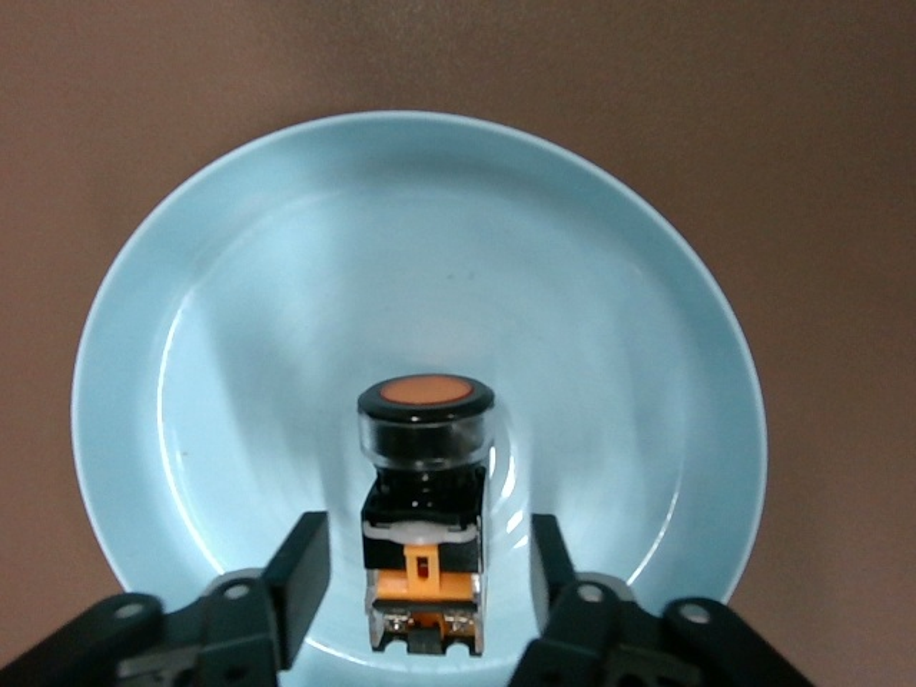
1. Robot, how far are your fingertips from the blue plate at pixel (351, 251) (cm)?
9.2
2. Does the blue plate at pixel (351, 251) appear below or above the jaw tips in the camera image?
above
